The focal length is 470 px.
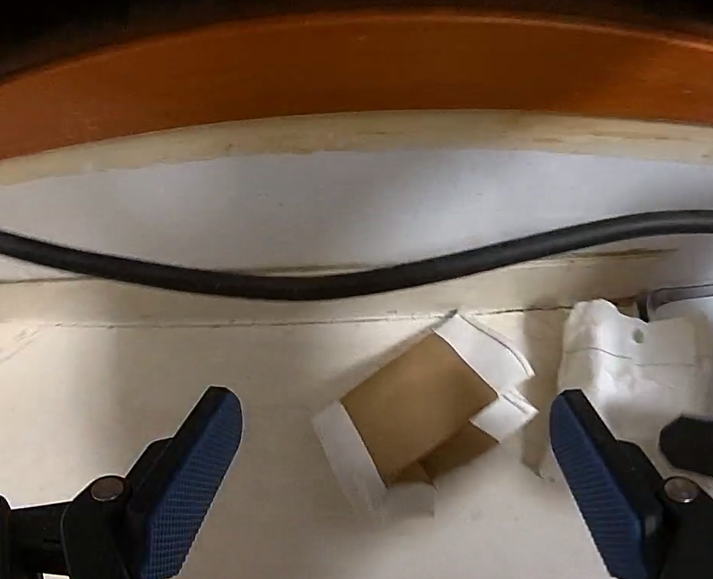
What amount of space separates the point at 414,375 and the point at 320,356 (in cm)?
6.3

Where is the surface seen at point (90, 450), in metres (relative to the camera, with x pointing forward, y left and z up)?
(0.235, 0.157, -0.095)

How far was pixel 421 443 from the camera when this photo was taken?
0.191 m

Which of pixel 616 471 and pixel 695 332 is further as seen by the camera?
pixel 695 332

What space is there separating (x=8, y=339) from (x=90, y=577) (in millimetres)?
307

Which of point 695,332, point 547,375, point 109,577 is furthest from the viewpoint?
point 547,375

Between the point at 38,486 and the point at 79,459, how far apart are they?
0.040 meters

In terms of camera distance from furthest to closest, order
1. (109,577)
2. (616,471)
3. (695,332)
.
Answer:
(695,332) > (616,471) > (109,577)

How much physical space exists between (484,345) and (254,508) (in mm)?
139

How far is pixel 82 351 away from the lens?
0.873 ft

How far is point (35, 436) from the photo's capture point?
240mm

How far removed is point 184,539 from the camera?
0.082 metres

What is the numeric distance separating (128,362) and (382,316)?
0.154m

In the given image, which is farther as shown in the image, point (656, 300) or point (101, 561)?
point (656, 300)

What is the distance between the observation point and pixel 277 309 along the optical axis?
25.1 cm

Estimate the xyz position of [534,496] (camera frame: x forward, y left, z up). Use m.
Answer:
(0.205, -0.085, -0.103)

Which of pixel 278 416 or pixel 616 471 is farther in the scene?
pixel 278 416

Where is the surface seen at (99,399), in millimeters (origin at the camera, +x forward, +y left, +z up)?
(250, 156, -67)

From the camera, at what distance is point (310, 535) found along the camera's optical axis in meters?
0.208

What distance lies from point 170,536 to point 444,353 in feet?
0.511

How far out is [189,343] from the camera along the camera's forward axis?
262mm

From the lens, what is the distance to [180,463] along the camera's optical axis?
0.086m

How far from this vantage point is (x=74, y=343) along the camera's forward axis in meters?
0.269
